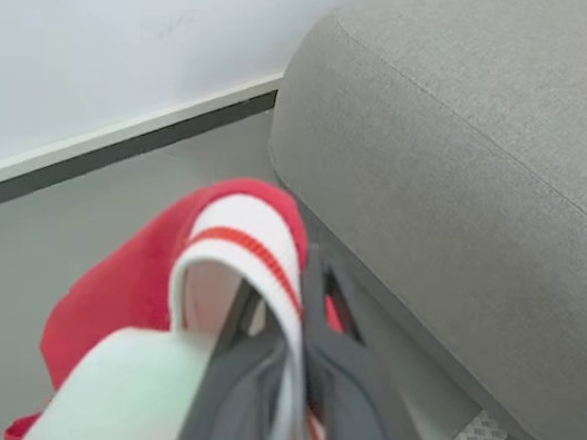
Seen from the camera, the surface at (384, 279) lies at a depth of 63.7 cm.
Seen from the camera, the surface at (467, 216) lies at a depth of 51.4 cm.
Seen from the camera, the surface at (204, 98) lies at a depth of 87.1 cm.
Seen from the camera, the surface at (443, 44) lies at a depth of 55.7 cm.
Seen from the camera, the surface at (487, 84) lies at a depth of 52.6 cm.
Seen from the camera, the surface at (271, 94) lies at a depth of 95.1 cm.
